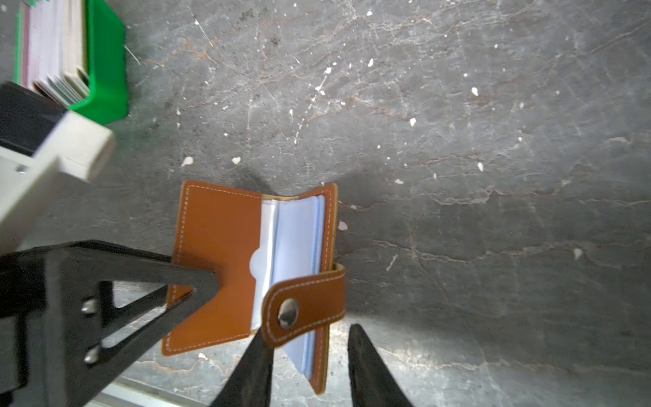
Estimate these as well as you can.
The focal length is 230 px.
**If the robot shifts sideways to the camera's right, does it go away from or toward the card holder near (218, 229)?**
away from

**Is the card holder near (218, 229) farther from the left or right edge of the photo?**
right

